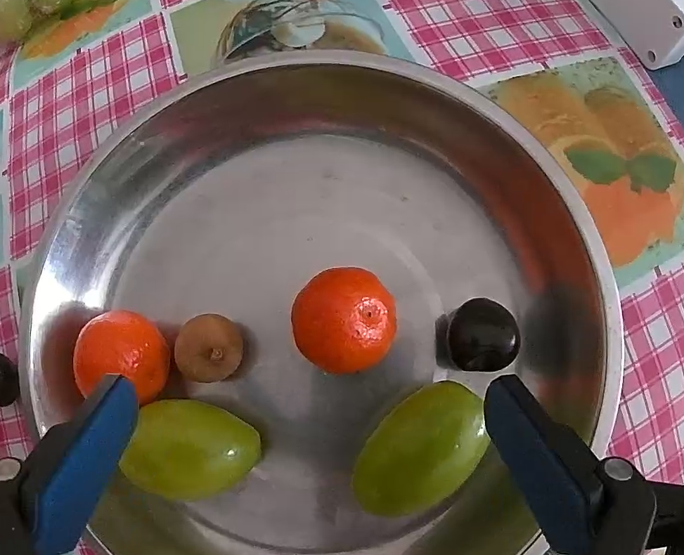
Is it the case that the spot at pixel (252, 66) is closer to the camera than the steel bowl @ (576, 225)? Reply YES or NO.
Answer:
NO
The spot at pixel (628, 25) — depth in meters?
Answer:
About 0.189 meters.
From where this photo was taken, how far away is the spot at pixel (135, 139) in meters?
Answer:
I'd say 0.163 meters.
The spot at pixel (464, 208) — depth in meters?
Answer:
Roughly 0.176 meters from the viewpoint.
Measure the straight-line distance from the spot at pixel (582, 285) to the steel bowl @ (576, 225). Answer in meters.
Answer:
Around 0.022 meters.
how far is the spot at pixel (464, 208) from the spot at pixel (628, 25) in real life
Answer in meters.
Answer:
Best guess: 0.178 meters.
